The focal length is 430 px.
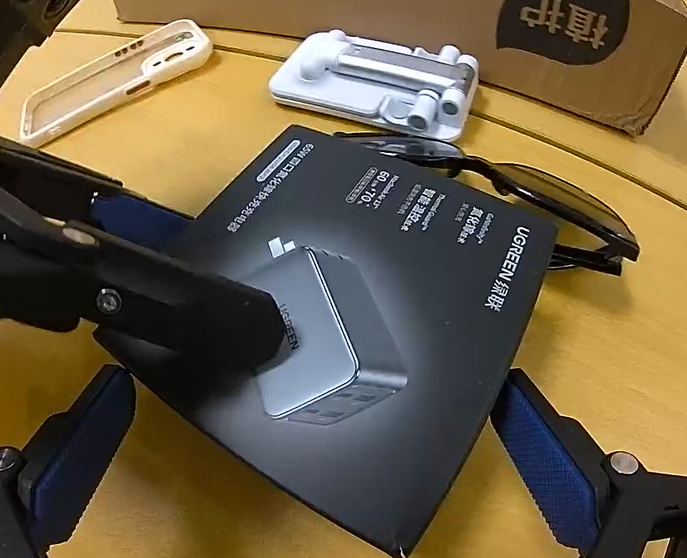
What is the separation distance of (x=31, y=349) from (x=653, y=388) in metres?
0.257

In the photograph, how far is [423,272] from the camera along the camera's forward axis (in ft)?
0.377

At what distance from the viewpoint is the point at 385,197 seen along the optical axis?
5.07 inches

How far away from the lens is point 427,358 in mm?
103

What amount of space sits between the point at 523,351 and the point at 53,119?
32.0cm

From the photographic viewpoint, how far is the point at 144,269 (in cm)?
8.3

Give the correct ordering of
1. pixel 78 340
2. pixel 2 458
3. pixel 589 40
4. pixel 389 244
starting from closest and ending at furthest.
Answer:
pixel 2 458 → pixel 389 244 → pixel 78 340 → pixel 589 40

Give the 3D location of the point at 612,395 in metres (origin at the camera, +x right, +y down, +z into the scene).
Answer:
(0.100, 0.045, 0.131)

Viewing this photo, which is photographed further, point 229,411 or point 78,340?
point 78,340

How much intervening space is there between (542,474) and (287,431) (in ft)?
0.199

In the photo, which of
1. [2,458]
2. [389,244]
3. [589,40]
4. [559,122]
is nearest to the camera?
[2,458]

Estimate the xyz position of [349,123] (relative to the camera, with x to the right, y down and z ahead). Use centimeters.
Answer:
(0.4, -8.1, 21.3)

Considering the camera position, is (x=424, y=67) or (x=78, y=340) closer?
(x=78, y=340)

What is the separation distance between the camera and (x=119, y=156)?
0.208 m

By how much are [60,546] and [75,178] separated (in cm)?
13.7

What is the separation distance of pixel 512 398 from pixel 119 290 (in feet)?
0.313

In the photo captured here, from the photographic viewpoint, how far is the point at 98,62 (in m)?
0.263

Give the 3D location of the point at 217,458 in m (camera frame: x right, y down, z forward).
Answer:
(-0.040, 0.060, 0.128)

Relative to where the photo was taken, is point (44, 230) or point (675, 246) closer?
point (44, 230)

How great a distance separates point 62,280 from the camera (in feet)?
0.226

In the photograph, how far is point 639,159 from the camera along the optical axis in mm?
196

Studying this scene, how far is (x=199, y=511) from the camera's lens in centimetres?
11.9

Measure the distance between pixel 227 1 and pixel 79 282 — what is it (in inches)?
11.02
